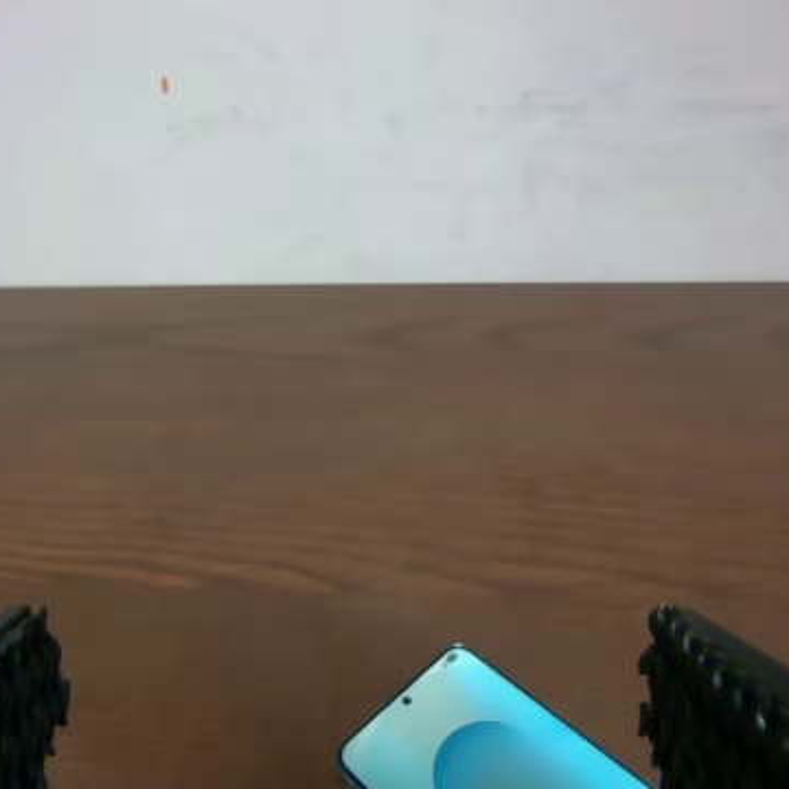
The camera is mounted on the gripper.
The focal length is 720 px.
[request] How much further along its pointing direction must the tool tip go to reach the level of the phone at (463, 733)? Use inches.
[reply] 4.0 in
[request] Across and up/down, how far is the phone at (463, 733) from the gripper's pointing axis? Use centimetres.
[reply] right 3.5 cm, down 14.6 cm
